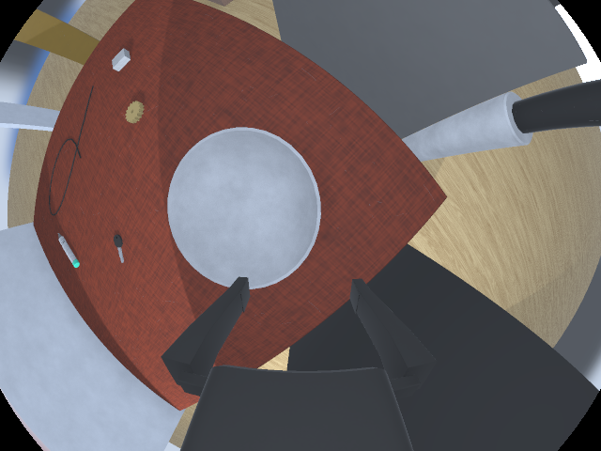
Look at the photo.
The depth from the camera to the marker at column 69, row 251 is 0.26 m.
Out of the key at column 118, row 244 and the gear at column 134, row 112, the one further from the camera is the key.
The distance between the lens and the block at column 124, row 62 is 0.19 m.
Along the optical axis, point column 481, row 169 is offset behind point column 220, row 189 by 0.65 m.
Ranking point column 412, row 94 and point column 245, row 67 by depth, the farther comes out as point column 412, row 94.
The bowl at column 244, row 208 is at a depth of 0.23 m.
